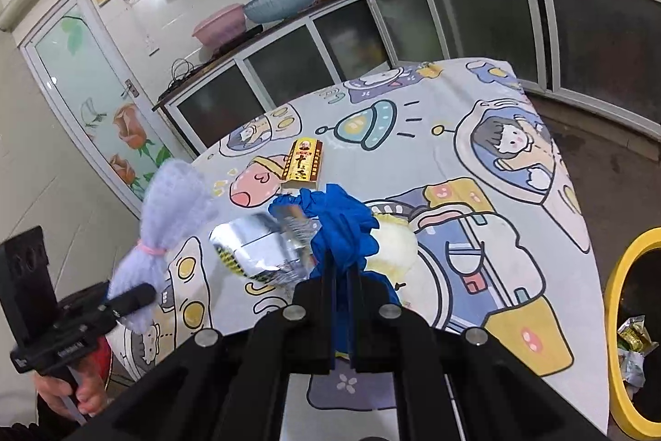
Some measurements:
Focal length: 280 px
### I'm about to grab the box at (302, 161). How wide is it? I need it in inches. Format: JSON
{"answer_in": 2}

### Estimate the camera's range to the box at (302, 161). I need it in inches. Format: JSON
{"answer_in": 18}

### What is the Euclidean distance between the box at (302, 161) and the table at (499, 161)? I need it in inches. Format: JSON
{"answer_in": 12}

